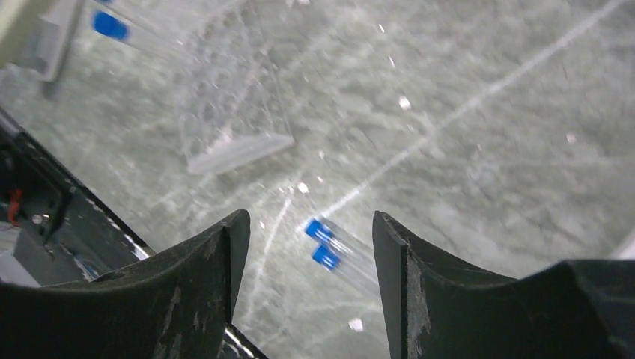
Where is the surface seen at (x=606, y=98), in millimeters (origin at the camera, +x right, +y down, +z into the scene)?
(158, -44, 179)

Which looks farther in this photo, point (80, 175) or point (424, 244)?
point (80, 175)

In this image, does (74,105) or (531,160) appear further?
(74,105)

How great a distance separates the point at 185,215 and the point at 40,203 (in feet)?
0.63

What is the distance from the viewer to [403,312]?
0.10 metres

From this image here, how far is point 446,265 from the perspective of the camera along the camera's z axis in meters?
0.08

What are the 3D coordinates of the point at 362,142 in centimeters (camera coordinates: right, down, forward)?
(2.8, -2.5, 22.8)

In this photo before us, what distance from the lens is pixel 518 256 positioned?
195 mm

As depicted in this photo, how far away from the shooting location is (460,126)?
0.21 metres

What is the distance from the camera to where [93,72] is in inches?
12.81

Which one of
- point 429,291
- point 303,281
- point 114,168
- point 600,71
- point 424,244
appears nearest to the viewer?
point 429,291

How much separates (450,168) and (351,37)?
0.11m

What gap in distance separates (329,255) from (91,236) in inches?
10.28

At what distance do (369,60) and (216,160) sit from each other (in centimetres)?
14.7

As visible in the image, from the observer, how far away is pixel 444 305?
0.214 feet

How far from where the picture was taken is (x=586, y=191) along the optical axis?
0.599ft

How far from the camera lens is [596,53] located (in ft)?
0.59
